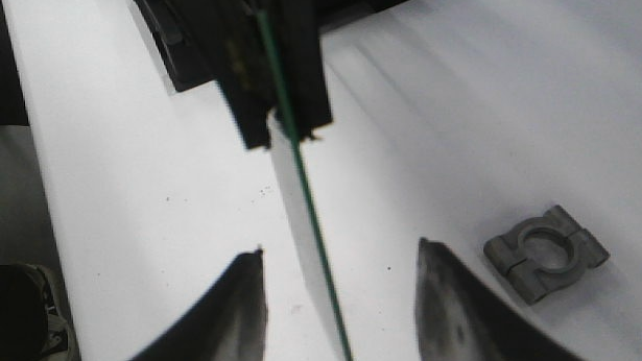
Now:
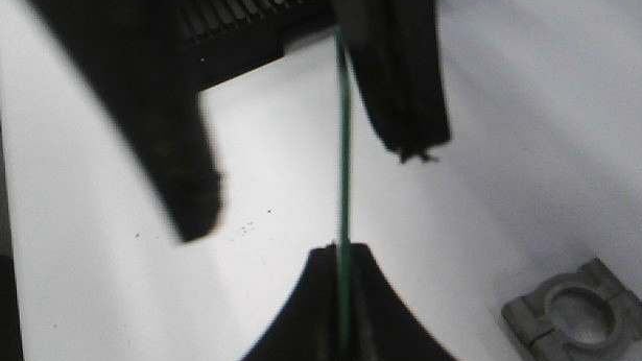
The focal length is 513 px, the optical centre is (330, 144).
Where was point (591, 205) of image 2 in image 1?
[551, 166]
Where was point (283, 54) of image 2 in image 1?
hidden
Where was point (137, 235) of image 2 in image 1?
[167, 198]
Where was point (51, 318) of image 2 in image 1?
[93, 270]
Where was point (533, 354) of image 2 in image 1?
[510, 280]
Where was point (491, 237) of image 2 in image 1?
[472, 193]
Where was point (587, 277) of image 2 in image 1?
[551, 219]
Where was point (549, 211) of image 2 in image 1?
[518, 171]
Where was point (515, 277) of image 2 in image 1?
[493, 222]
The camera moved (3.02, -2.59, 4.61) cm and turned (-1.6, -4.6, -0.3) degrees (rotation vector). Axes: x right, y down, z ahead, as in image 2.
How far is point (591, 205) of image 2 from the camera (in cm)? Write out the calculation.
Match in image 1: (551, 166)
Lens distortion: small
With the camera's turn undone = (551, 166) rotated by (1.6, 4.6, 0.3) degrees = (601, 154)
Disparity in y = 154 - 205 = -51 px
Pixels from centre = 154 - 144 = 10 px
Depth = (focal length * move down - pixels from centre * move ahead) / disparity = (513 * (-2.59) - 10 * 4.61) / (-51) = (-1328.67 - 46.1) / (-51) = -1374.77 / (-51) = 27.0 cm
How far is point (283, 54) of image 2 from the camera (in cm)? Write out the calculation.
Match in image 1: hidden, so can't triangulate
Estimated depth ~ 36.7 cm
